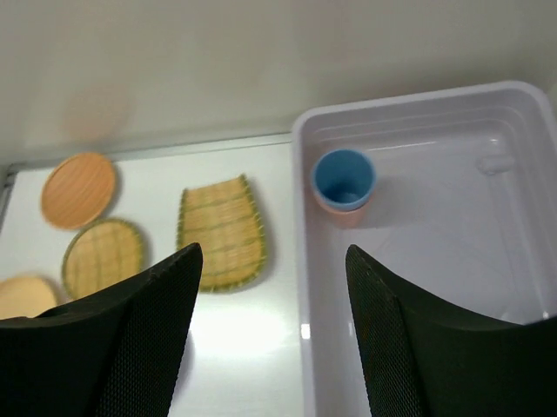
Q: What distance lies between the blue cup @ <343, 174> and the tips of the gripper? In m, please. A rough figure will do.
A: 0.39
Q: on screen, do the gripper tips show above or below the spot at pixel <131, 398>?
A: above
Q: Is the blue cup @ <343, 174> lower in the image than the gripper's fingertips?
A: no
